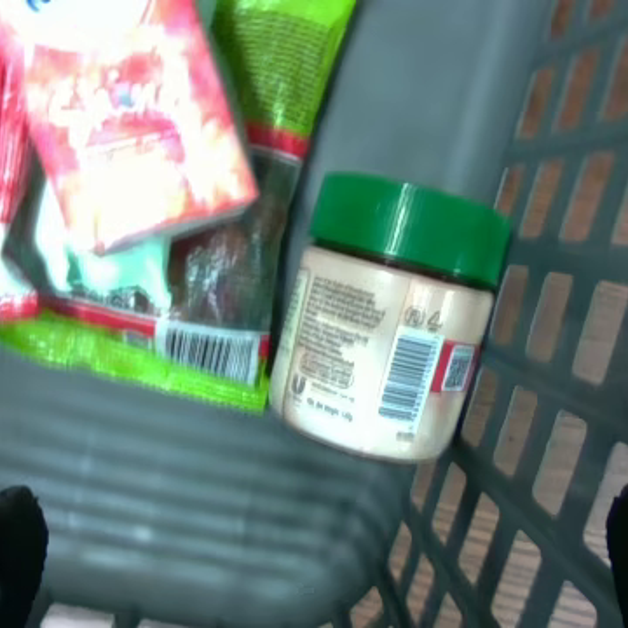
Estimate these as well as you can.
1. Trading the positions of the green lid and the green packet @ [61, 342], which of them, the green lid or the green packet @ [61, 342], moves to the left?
the green lid
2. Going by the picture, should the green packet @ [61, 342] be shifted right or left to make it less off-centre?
right
